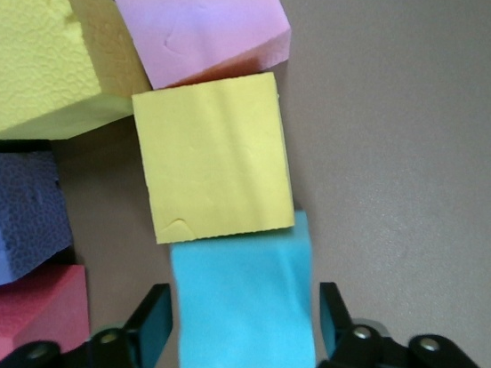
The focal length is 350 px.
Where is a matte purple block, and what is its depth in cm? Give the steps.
Position in the image: (26, 228)
Endpoints: (26, 153), (26, 273)
Span in the image = 273 - 153 = 120 px
True span ≈ 6.0 cm
Depth = focal length · true span / span in the image = 350 · 6.0 / 120 = 17.5 cm
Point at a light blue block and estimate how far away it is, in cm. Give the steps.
Position in the image: (243, 284)
Endpoints: (178, 295), (311, 291)
Span in the image = √((311 - 178)² + (295 - 291)²) = 133 px
True span ≈ 5.8 cm
Depth = focal length · true span / span in the image = 350 · 5.8 / 133 = 15.3 cm
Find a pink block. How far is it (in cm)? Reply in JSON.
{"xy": [44, 306], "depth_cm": 17.0}
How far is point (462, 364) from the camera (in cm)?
9.4
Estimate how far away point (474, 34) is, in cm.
18.6
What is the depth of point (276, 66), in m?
0.192
